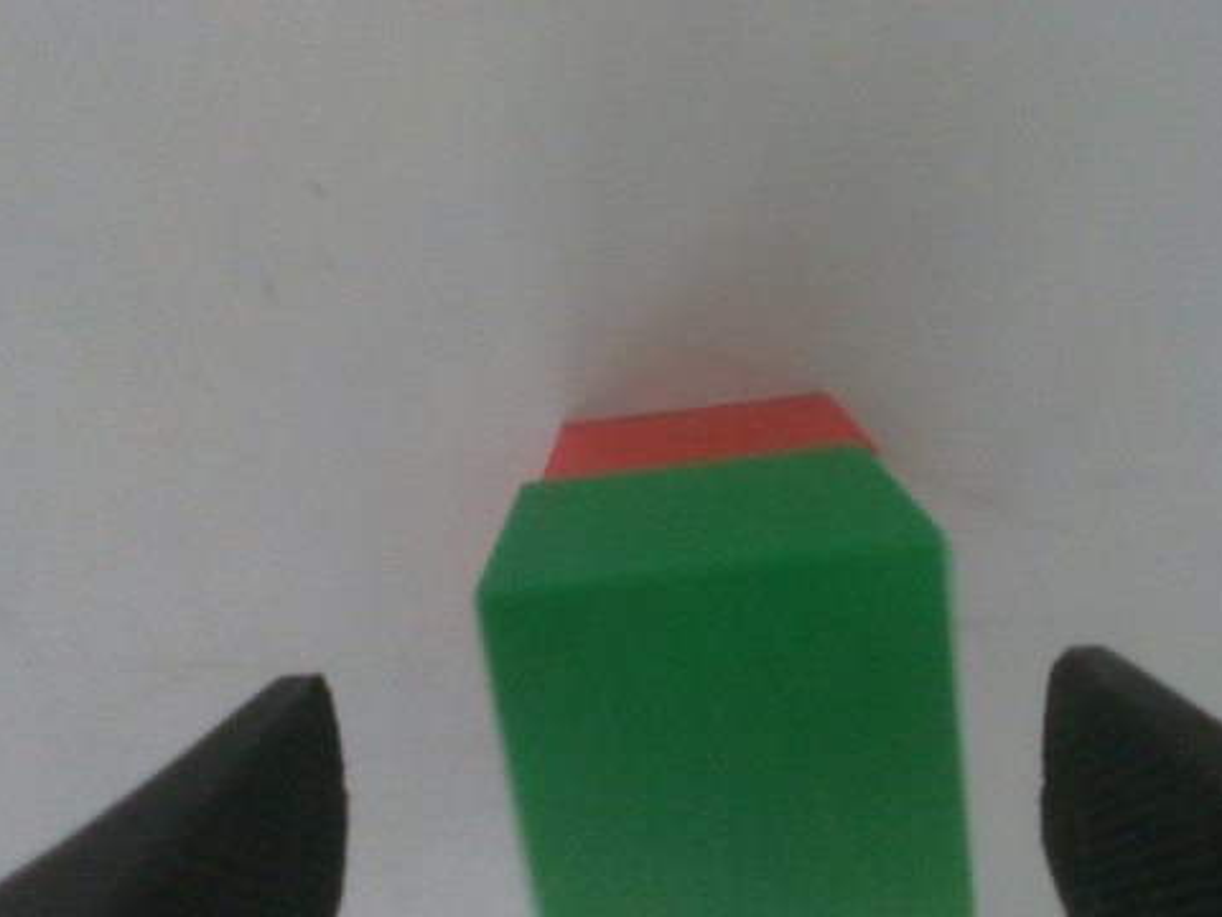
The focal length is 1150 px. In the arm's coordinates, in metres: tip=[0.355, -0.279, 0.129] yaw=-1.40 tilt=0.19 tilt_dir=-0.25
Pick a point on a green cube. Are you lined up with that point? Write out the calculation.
Green cube: at (729, 689)
Spot straight below the gripper: (700, 742)
Gap right in the picture ≈ 0.003 m
Gap up in the picture ≈ 0.006 m
Picture right, in the arm's axes = (cos(yaw), sin(yaw)) = (cos(-1.40), sin(-1.40)) = (0.170, -0.985)
Picture up, in the arm's axes = (-sin(yaw), cos(yaw)) = (0.985, 0.170)
Move = gap right * picture right + gap up * picture up = 0.003 * (0.170, -0.985) + 0.006 * (0.985, 0.170) = (0.006, -0.002) m
Target = tip + move = (0.355, -0.279) + (0.006, -0.002) = (0.361, -0.281) m
Distance to move = sqrt(0.006^2 + (-0.002)^2) = 0.006 m
Lined up (within 0.02 m)? 0.006 < 0.02, so yes
